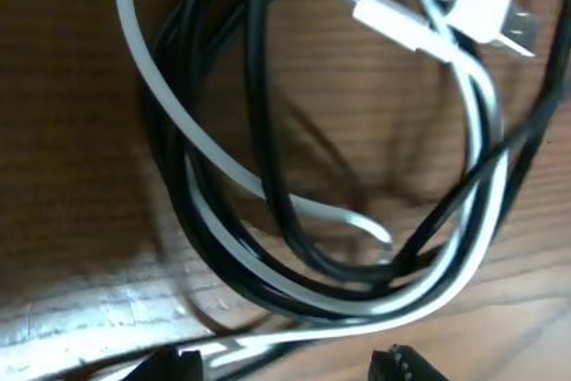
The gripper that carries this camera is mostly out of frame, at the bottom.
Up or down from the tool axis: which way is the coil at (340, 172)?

up

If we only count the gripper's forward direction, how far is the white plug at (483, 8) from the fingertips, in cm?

6.8

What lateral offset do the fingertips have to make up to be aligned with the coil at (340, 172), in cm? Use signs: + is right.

1.7

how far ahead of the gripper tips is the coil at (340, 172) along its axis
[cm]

5.6

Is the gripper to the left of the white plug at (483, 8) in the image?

yes

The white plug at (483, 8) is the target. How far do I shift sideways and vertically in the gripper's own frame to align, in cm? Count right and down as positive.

[5.6, -6.9]

